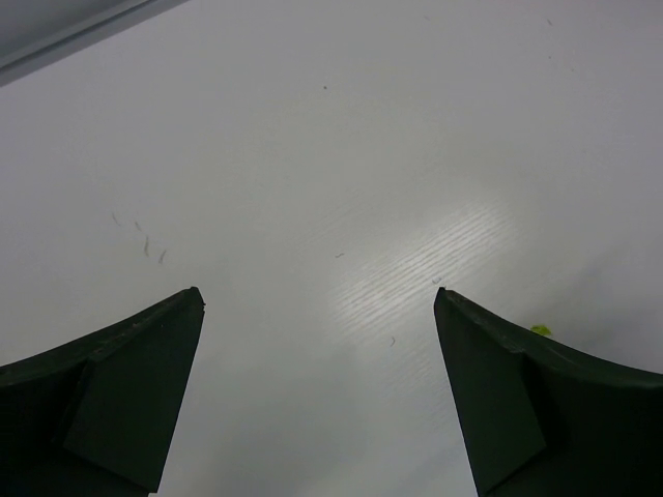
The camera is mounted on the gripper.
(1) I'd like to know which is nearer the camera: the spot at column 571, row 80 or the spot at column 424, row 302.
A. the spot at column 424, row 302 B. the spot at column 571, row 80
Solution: A. the spot at column 424, row 302
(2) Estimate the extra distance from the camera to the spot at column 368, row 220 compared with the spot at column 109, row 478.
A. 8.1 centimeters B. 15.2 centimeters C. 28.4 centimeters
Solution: C. 28.4 centimeters
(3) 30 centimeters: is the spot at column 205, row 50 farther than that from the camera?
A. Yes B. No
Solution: A. Yes
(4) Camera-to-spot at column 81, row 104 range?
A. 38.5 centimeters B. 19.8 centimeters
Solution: A. 38.5 centimeters
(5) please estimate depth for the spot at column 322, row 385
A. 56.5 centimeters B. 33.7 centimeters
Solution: B. 33.7 centimeters
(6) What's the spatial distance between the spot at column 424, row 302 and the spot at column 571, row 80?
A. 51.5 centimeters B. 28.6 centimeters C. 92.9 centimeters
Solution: B. 28.6 centimeters
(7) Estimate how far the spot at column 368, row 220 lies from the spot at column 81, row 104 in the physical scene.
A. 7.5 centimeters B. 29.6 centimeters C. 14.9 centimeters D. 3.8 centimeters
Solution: B. 29.6 centimeters
